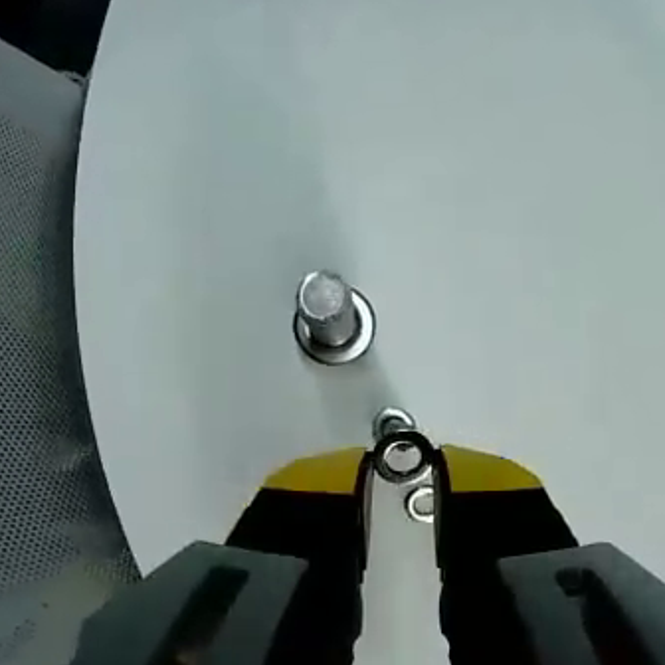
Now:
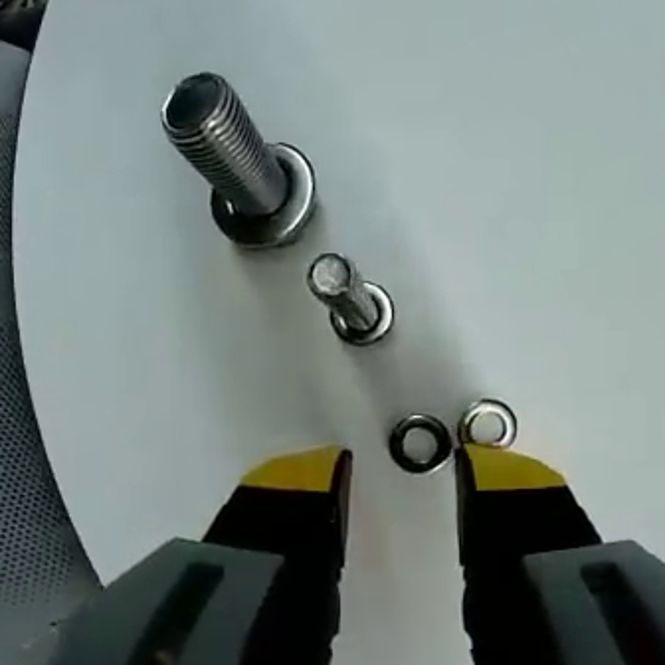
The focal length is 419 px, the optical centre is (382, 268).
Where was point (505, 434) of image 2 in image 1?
hidden
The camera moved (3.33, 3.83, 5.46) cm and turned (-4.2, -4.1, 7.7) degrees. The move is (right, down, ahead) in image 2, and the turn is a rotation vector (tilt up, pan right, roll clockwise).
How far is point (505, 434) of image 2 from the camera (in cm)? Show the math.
In image 1: hidden, so can't triangulate
Estimated depth ≈ 12.3 cm
